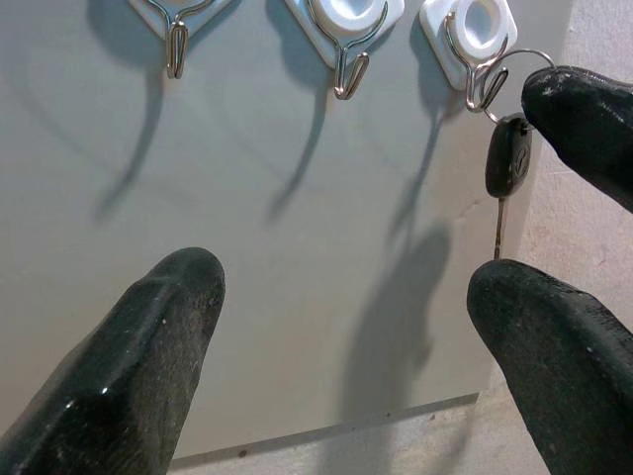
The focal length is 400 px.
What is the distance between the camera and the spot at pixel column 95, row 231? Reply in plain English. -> The camera is separated from the spot at pixel column 95, row 231 by 14.0 centimeters.
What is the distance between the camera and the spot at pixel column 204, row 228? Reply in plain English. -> The camera is separated from the spot at pixel column 204, row 228 by 15.5 centimeters.
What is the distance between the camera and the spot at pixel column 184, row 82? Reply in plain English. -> The camera is separated from the spot at pixel column 184, row 82 by 13.9 centimeters.
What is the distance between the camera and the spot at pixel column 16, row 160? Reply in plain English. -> The camera is separated from the spot at pixel column 16, row 160 by 12.6 centimeters.
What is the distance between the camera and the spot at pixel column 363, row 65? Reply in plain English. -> The camera is separated from the spot at pixel column 363, row 65 by 14.0 centimeters.
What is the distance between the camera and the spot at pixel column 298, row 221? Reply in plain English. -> The camera is separated from the spot at pixel column 298, row 221 by 16.9 centimeters.
